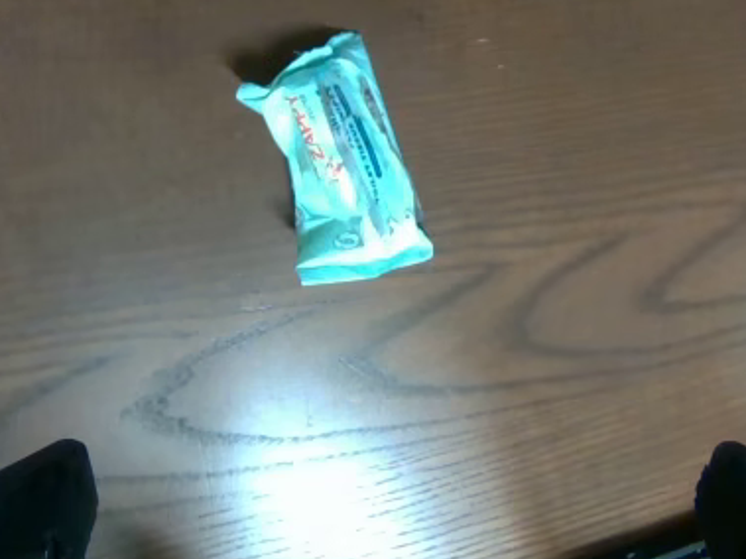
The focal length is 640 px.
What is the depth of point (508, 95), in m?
0.37
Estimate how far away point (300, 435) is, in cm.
35.9
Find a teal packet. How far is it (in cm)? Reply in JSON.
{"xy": [319, 105], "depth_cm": 30.0}
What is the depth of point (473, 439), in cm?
38.7
